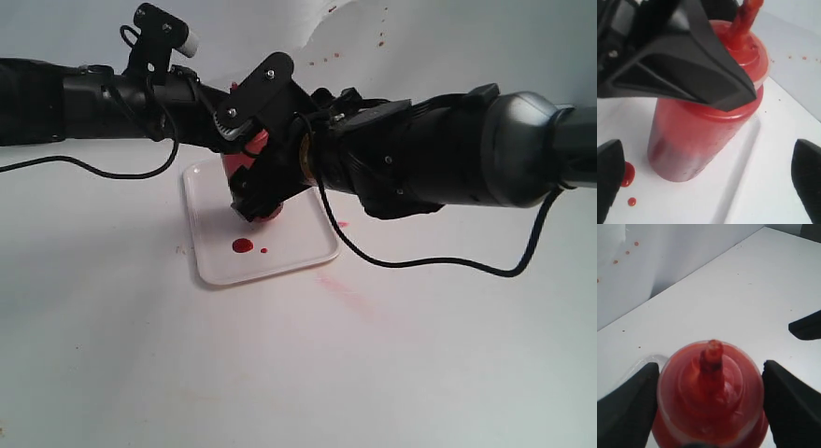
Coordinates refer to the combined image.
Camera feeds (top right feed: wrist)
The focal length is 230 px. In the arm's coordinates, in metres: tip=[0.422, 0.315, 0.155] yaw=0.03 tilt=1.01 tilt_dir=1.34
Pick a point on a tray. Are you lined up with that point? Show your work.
Tray: pixel (681, 202)
Spot straight below the gripper: (642, 216)
Gap right in the picture: about 0.043 m
Gap up in the picture: about 0.017 m
Picture right, in the arm's axes = (cos(yaw), sin(yaw)) = (cos(0.03), sin(0.03)) = (1.000, 0.030)
Picture up, in the arm's axes = (-sin(yaw), cos(yaw)) = (-0.030, 1.000)
Move = gap right * picture right + gap up * picture up = 0.043 * (1.000, 0.030) + 0.017 * (-0.030, 1.000) = (0.042, 0.018) m
Goal = tip + move = (0.422, 0.315) + (0.042, 0.018) = (0.464, 0.333) m
Distance to move = sqrt(0.042^2 + 0.018^2) = 0.046 m
Lined up (within 0.02 m)? 0.046 >= 0.02, so no
